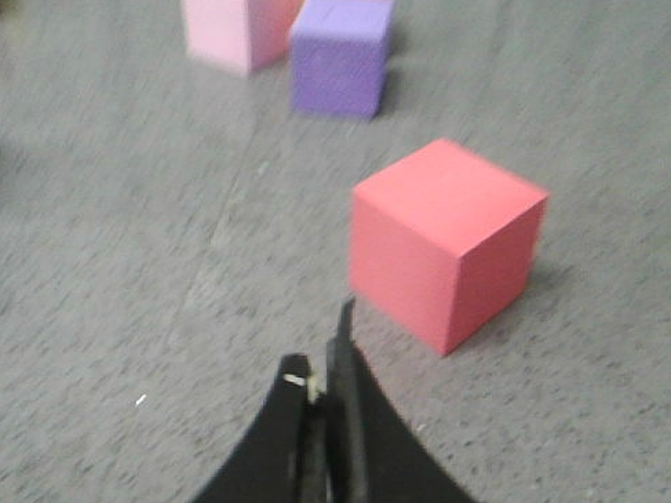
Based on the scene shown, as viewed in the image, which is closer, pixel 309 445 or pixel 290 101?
pixel 309 445

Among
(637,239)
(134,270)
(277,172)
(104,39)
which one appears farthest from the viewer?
(104,39)

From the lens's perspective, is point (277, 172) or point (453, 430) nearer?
point (453, 430)

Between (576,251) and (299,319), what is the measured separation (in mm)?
152

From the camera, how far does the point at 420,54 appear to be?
53.4 centimetres

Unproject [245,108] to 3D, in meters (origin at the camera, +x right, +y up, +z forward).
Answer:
(-0.063, 0.100, 0.468)

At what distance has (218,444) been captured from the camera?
27.1cm

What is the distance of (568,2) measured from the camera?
615 millimetres

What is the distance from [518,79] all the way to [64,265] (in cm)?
34.7

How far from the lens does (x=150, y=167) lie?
0.413 m

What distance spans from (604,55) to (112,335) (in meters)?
0.431

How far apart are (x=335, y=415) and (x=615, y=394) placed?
0.234 m

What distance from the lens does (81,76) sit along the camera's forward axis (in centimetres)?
49.8

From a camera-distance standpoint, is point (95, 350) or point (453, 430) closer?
point (453, 430)

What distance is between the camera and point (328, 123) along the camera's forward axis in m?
0.455

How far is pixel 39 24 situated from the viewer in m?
0.565

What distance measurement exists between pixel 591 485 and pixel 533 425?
0.098ft

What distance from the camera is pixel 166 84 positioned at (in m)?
0.490

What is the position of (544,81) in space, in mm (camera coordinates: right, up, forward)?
(155, 125, 504)

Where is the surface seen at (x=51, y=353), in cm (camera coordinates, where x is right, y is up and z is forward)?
(-12.7, -4.6, 30.4)

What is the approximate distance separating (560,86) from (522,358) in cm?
26.8

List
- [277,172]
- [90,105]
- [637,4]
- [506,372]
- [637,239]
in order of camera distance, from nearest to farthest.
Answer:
1. [506,372]
2. [637,239]
3. [277,172]
4. [90,105]
5. [637,4]

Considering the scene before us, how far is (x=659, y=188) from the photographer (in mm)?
406
